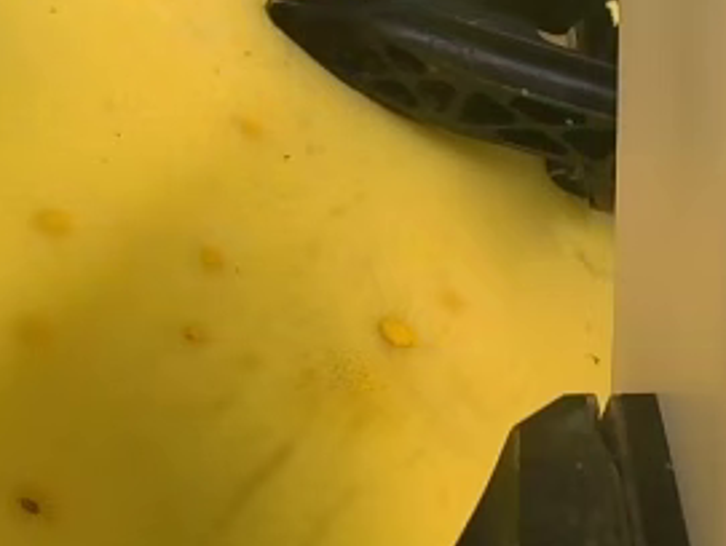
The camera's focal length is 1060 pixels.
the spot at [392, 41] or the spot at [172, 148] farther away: the spot at [392, 41]
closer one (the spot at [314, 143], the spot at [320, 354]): the spot at [320, 354]
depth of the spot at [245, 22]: 8.2 inches
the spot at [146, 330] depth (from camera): 6.1 inches
